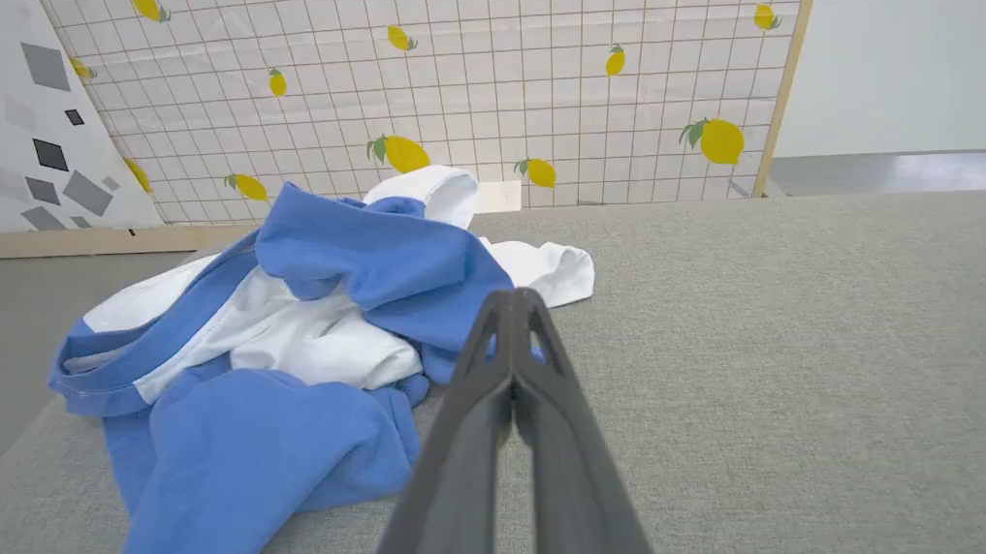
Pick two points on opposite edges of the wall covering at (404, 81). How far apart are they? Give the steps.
Real size ≈ 122.3 cm
Endpoints: (83, 81), (779, 81)
Apparent size = 779 - 83 = 696 px
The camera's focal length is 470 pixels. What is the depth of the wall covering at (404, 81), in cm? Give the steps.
Distance = focal length · real size / apparent size = 470 · 122.3 / 696 = 82.6 cm
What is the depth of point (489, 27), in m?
0.755
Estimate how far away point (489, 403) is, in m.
0.077
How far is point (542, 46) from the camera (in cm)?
76.9
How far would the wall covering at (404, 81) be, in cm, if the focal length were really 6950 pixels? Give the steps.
Distance = focal length · real size / apparent size = 6950 · 122.3 / 696 = 1221.2 cm
